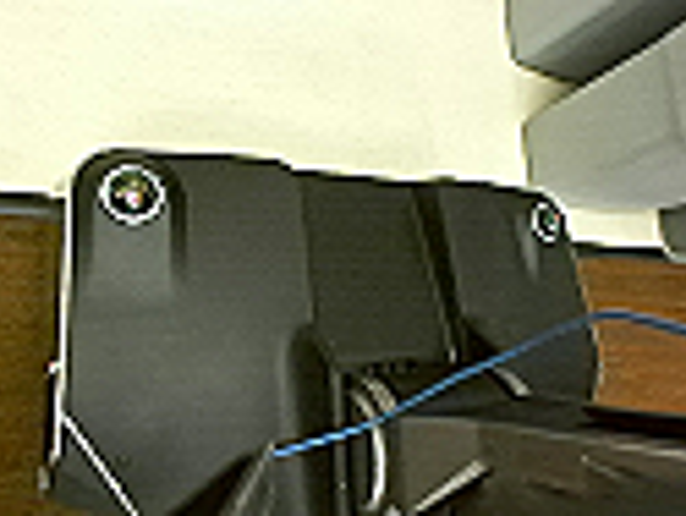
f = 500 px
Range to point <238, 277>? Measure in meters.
around 0.50 metres
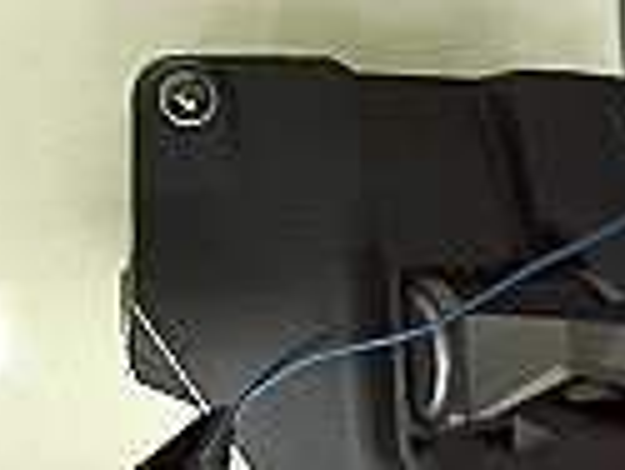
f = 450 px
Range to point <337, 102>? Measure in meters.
around 0.47 metres
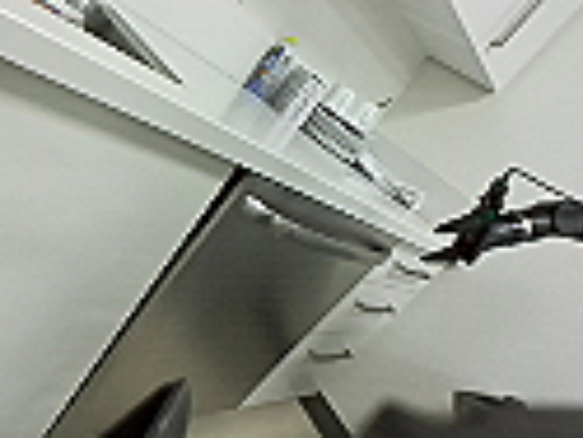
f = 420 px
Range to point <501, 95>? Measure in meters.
around 1.59 metres
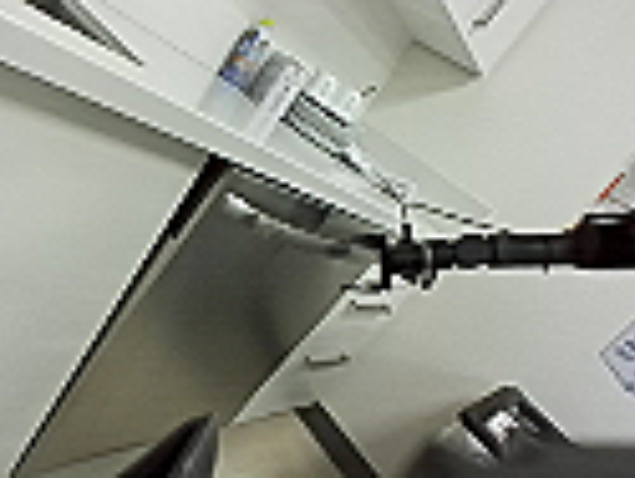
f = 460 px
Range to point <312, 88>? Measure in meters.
around 1.41 metres
